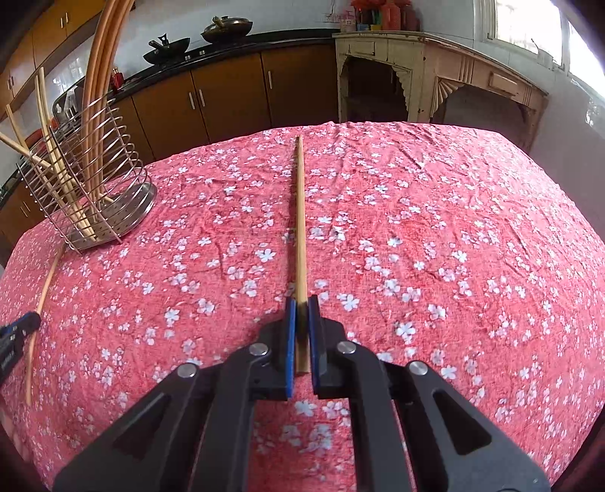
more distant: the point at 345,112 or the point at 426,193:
the point at 345,112
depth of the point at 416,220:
6.6 in
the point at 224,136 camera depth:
46.0 in
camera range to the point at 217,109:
40.8 in
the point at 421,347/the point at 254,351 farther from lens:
the point at 421,347
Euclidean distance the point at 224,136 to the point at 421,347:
53.7 in
